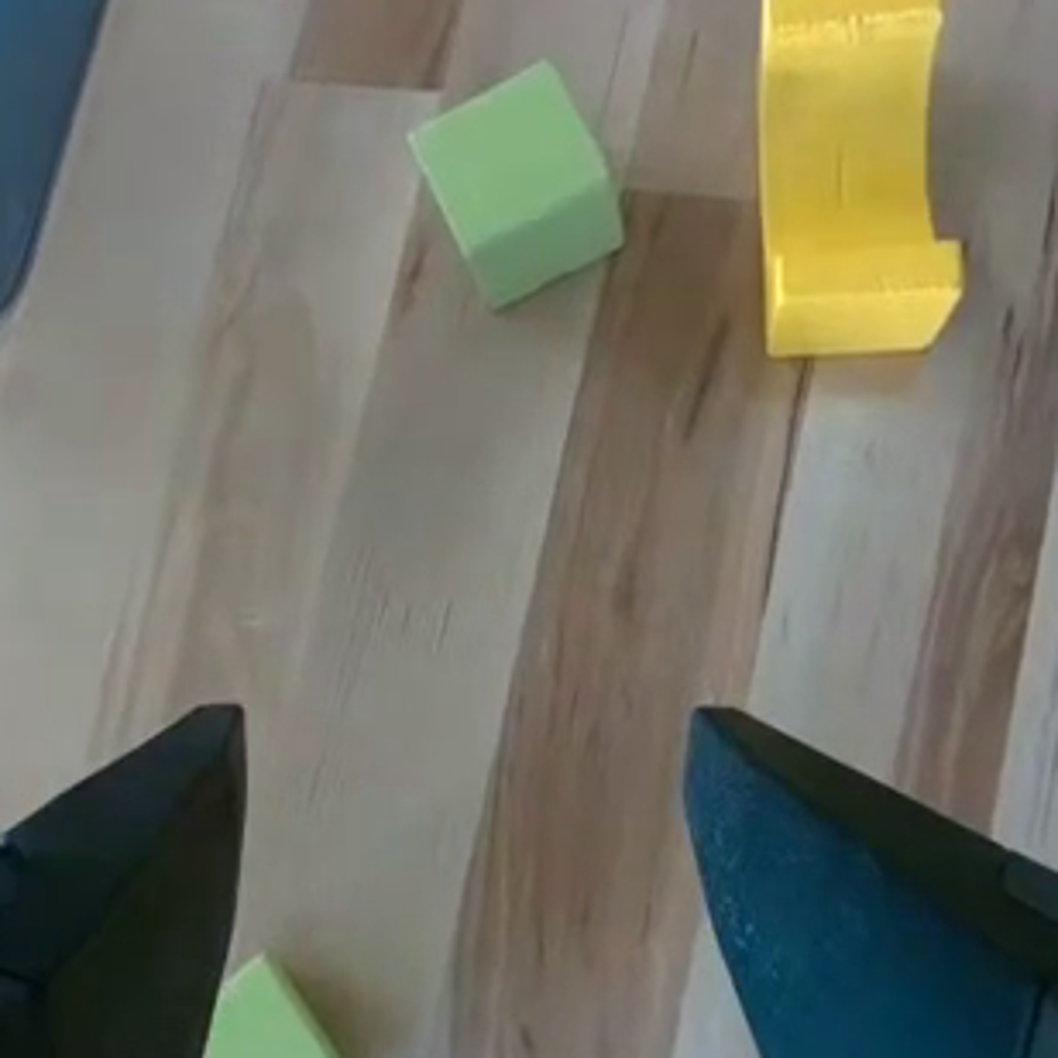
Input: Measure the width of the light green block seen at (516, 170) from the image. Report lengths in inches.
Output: 1.2 inches
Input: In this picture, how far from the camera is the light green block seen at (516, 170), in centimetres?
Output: 20.8 centimetres
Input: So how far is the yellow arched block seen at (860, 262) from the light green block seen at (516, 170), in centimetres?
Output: 6.4 centimetres
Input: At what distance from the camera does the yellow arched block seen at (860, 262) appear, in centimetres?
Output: 18.8 centimetres
